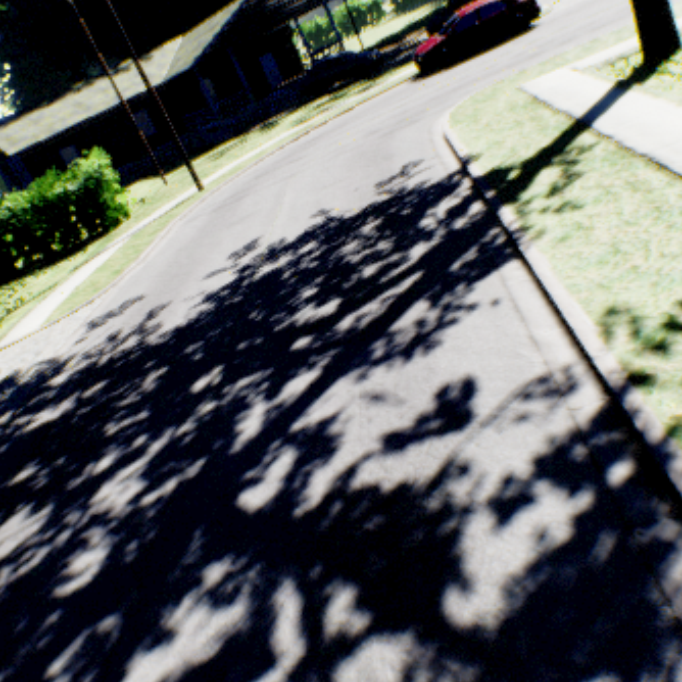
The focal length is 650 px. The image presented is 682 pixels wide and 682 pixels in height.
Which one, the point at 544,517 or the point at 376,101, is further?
the point at 376,101

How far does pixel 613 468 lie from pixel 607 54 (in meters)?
13.9

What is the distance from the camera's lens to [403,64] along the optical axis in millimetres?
32389

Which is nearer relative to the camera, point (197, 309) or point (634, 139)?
point (634, 139)

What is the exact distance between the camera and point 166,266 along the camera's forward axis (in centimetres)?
1595

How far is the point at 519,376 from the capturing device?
645cm

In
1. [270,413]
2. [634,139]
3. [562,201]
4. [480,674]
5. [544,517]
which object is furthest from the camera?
[634,139]

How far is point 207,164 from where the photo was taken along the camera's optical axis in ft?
97.6

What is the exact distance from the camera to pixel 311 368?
823 cm

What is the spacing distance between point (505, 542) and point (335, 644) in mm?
1371

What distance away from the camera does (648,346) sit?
590 centimetres

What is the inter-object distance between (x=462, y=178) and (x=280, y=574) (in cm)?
901

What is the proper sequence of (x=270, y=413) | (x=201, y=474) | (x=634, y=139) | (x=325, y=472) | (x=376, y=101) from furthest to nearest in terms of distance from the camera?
(x=376, y=101), (x=634, y=139), (x=270, y=413), (x=201, y=474), (x=325, y=472)

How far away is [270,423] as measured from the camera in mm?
7479

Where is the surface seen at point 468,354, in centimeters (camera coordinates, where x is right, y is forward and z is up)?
(132, 712, -11)

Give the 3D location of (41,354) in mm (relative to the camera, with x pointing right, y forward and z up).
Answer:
(-6475, 13636, -255)

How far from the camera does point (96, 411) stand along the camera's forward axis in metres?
9.79

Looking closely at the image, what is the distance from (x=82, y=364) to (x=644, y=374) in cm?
969

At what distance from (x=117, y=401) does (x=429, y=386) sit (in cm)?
524

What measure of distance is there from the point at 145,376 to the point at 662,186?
773cm

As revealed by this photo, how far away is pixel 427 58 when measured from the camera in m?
25.2

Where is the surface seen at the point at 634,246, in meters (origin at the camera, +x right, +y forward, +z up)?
(3.19, 7.45, 1.08)

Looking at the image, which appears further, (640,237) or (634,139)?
(634,139)
